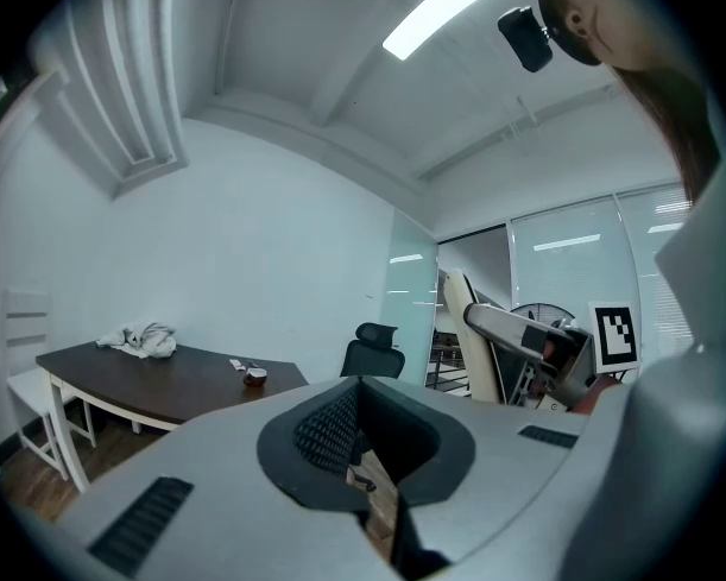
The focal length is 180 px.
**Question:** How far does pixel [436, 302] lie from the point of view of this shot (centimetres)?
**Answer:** Around 245 cm

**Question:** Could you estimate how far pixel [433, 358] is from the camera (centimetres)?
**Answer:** Around 265 cm

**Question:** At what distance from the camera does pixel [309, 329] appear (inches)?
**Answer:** Around 59 in

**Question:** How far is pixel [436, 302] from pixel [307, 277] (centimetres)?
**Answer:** Around 182 cm

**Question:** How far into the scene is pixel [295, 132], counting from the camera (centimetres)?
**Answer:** Around 173 cm

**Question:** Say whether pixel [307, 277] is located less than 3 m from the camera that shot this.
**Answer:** Yes

